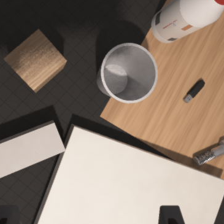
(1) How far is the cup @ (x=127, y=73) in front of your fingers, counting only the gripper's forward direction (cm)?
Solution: 28.0
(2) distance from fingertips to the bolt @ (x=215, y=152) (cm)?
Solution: 33.9
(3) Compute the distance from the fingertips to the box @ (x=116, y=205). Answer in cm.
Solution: 24.3
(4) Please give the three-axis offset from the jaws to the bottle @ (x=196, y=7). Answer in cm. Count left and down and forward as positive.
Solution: (-10.6, -8.8, +22.2)
